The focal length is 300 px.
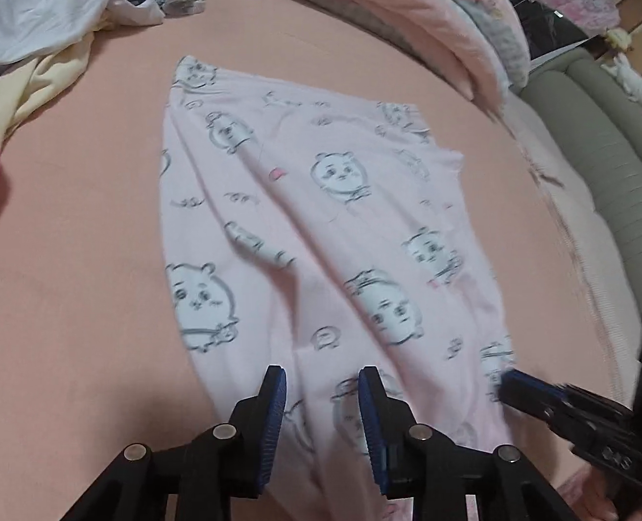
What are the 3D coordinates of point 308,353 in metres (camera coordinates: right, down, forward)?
(-0.006, 0.044, 0.138)

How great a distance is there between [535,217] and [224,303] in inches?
20.61

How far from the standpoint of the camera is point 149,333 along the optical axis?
11.5cm

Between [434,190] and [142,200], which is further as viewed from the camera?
[434,190]

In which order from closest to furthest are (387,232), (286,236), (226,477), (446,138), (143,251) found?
(226,477) → (143,251) → (286,236) → (387,232) → (446,138)

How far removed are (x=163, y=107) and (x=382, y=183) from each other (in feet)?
0.574

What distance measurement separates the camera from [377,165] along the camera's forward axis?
9.20 inches

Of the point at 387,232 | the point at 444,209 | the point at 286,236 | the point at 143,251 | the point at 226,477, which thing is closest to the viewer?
the point at 226,477

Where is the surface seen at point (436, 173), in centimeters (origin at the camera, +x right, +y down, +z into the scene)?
(11.7, -9.2, 28.6)

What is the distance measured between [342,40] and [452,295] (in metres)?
0.453

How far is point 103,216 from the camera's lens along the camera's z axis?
0.128 metres

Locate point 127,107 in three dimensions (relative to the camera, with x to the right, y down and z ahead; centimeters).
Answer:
(-13.8, -11.6, 16.6)

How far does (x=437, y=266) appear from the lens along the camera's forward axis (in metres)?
0.212

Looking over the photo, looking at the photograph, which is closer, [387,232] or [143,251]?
[143,251]

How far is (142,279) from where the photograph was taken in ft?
0.409

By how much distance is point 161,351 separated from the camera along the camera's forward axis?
0.114m

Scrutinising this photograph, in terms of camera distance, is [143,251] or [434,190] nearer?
[143,251]

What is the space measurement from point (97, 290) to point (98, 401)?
0.051m

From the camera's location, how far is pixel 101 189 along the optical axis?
0.438 feet

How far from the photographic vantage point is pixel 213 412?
4.40 inches

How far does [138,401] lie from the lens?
100 mm

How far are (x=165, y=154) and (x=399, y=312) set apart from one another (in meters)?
0.168
